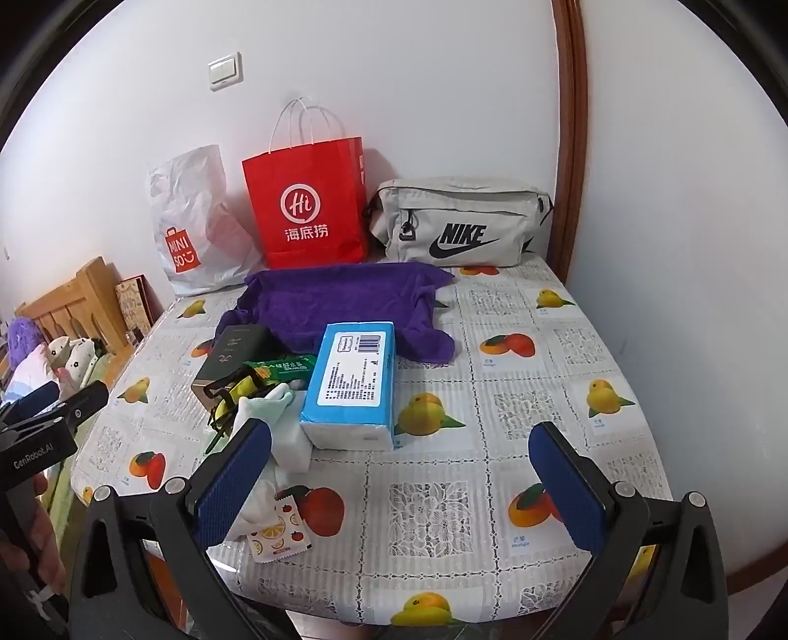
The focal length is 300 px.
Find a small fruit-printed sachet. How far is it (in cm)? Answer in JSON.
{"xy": [283, 536], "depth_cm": 23.5}
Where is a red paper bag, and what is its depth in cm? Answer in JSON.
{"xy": [308, 194], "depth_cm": 53.5}
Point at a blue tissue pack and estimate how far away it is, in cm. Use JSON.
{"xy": [348, 405], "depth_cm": 29.2}
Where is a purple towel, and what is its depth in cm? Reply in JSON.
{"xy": [294, 303], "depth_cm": 54.1}
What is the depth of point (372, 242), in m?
0.673
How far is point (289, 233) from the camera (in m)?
0.590
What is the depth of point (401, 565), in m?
0.218
